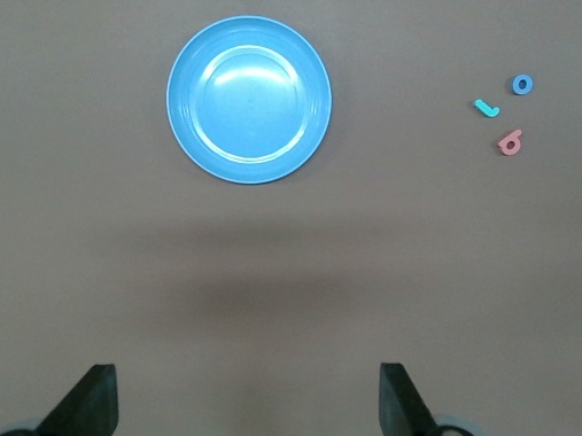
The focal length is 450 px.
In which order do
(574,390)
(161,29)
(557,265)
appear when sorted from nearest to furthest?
(161,29) < (557,265) < (574,390)

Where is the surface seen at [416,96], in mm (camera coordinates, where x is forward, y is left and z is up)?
(561, -158, 153)

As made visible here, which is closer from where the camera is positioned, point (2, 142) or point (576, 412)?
point (2, 142)

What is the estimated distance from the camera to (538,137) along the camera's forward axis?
1.901 feet

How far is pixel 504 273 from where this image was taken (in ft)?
2.03

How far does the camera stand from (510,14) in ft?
1.78

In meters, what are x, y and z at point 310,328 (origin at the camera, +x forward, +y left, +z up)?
(0.622, -0.027, -0.153)

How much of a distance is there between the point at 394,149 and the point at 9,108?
1.606ft

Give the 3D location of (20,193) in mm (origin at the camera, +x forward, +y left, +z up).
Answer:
(564, 352, 32)

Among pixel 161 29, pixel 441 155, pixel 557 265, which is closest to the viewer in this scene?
pixel 161 29

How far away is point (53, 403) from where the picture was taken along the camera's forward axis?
630mm

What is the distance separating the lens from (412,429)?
116 mm

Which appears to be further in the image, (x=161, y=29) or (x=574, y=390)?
(x=574, y=390)

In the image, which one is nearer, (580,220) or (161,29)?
(161,29)

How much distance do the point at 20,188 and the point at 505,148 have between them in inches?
24.75

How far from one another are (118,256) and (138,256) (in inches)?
1.03

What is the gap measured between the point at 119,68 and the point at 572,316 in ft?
2.28

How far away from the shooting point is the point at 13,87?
53.5 centimetres

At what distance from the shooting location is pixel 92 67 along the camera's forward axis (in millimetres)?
534

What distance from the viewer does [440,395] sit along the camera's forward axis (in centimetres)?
65.3

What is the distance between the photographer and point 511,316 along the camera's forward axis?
63.2 centimetres

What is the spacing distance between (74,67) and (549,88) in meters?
0.60

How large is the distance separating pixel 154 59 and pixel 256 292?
328mm
